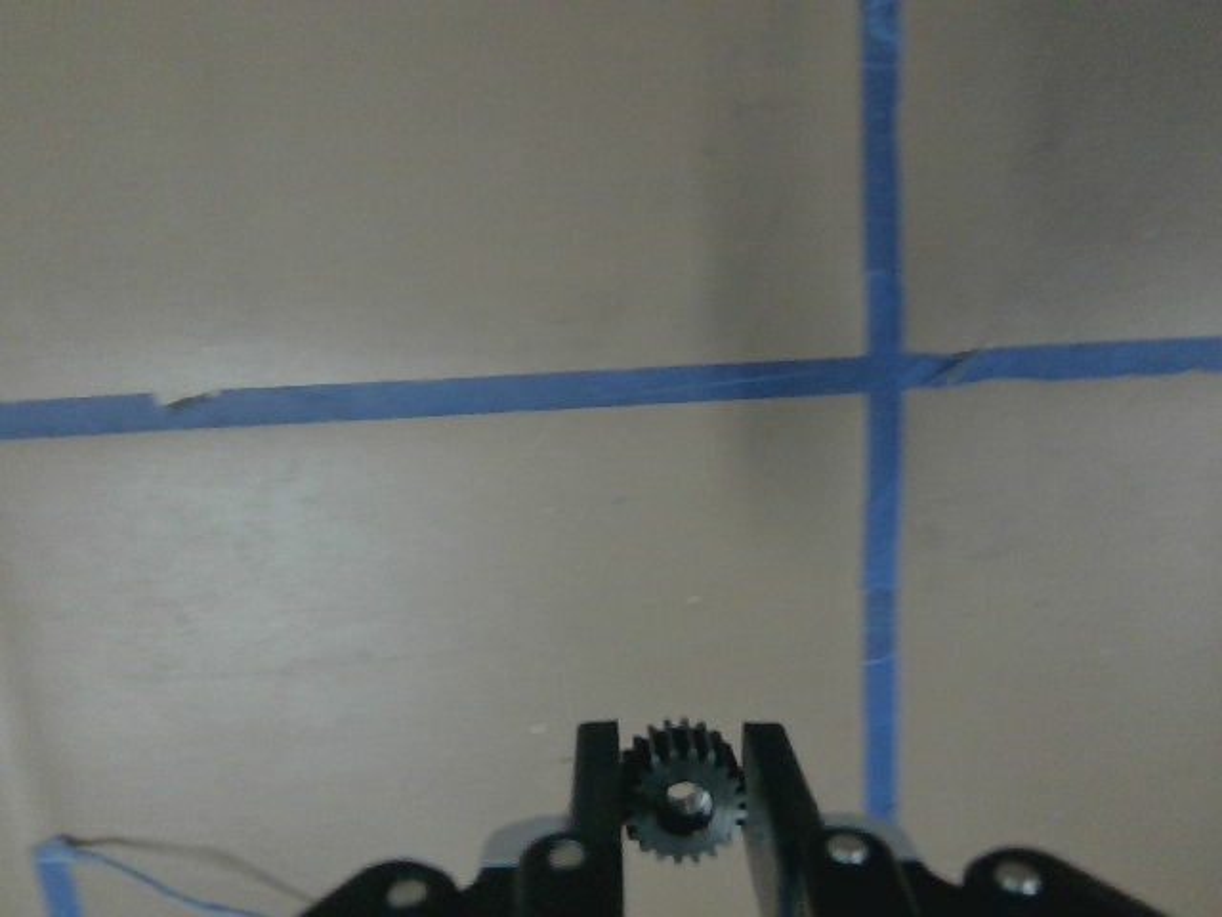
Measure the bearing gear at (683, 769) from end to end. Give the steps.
True span ≈ 2.2 cm
Edges: (682, 721), (687, 856)
Apparent span = √((687 - 682)² + (856 - 721)²) = 135 px
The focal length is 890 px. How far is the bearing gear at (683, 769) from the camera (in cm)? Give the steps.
Depth = focal length · true span / apparent span = 890 · 2.2 / 135 = 14.5 cm
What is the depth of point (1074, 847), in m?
0.281
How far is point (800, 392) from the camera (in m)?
0.240
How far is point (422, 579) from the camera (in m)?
0.247
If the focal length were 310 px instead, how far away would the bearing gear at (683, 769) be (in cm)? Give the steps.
Depth = focal length · true span / apparent span = 310 · 2.2 / 135 = 5.1 cm
